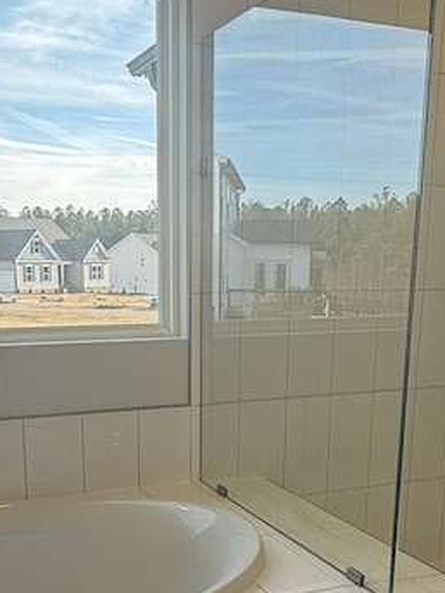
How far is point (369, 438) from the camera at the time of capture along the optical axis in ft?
6.86

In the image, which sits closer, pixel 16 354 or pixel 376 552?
pixel 376 552

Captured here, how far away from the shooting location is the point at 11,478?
2202 millimetres

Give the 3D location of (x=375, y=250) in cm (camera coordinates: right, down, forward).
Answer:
(41, -10, 204)

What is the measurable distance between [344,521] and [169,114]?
140 cm

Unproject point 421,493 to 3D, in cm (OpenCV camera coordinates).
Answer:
(74, 74, 264)

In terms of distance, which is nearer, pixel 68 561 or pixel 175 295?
pixel 68 561

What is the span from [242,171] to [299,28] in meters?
0.41

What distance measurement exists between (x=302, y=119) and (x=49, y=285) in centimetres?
90

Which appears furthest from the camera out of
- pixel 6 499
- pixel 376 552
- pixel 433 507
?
pixel 433 507

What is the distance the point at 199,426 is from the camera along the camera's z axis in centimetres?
248

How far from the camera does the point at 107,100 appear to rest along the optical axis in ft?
8.02

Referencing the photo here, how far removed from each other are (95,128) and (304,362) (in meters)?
0.98

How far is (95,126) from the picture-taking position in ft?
7.97

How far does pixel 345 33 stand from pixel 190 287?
33.2 inches

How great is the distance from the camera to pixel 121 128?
2464 mm

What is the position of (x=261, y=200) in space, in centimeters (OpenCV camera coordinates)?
(12, -27, 234)

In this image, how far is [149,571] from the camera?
2.07 m

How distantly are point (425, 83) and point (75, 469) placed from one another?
4.81 ft

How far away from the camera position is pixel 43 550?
6.75 feet

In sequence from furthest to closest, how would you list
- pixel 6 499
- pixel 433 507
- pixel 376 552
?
pixel 433 507 > pixel 6 499 > pixel 376 552

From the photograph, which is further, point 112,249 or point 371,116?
point 112,249

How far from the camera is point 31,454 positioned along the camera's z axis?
2230 mm
